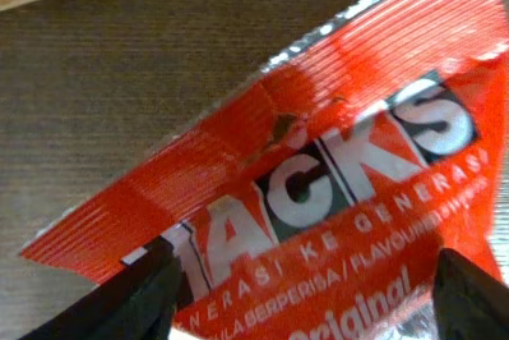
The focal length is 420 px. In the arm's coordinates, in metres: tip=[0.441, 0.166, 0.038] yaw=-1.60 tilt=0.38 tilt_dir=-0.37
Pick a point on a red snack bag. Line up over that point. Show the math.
Red snack bag: at (309, 196)
Where the gripper would land: (302, 269)
Gap right in the picture: about 0.001 m
Gap up in the picture: about 0.018 m
Picture right, in the arm's axes = (cos(yaw), sin(yaw)) = (cos(-1.60), sin(-1.60)) = (-0.029, -1.000)
Picture up, in the arm's axes = (-sin(yaw), cos(yaw)) = (1.000, -0.029)
Move = gap right * picture right + gap up * picture up = 0.001 * (-0.029, -1.000) + 0.018 * (1.000, -0.029) = (0.018, -0.002) m
Goal = tip + move = (0.441, 0.166) + (0.018, -0.002) = (0.459, 0.164) m
Distance to move = sqrt(0.018^2 + (-0.002)^2) = 0.018 m
Lined up before moving (within 0.02 m)? 0.018 < 0.02, so yes
